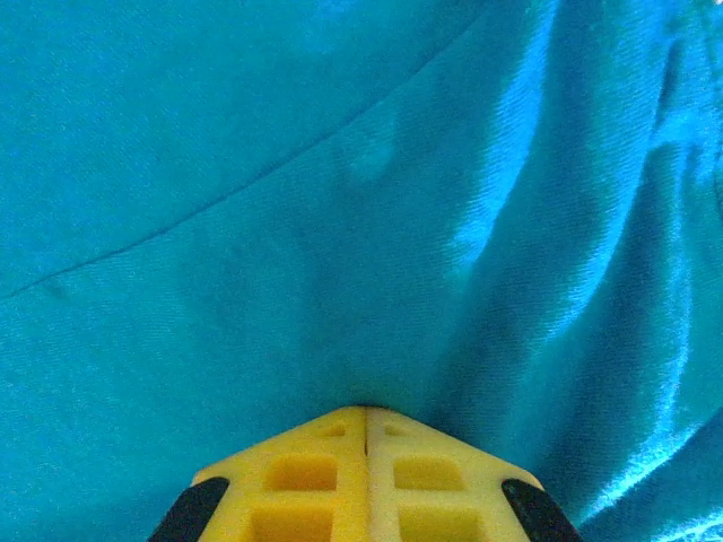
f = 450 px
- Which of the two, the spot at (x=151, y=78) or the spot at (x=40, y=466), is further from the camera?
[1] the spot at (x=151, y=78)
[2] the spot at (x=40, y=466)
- 2
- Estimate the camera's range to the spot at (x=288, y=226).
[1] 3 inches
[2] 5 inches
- 1
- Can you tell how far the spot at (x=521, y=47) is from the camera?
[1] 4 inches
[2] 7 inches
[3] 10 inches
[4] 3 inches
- 4
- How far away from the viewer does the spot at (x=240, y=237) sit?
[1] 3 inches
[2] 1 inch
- 1
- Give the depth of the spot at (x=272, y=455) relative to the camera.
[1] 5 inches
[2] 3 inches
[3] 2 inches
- 2
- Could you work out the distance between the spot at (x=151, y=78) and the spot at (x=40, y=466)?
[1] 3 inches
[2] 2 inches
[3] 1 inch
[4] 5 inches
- 1
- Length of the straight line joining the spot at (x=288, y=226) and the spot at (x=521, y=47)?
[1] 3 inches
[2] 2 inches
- 2
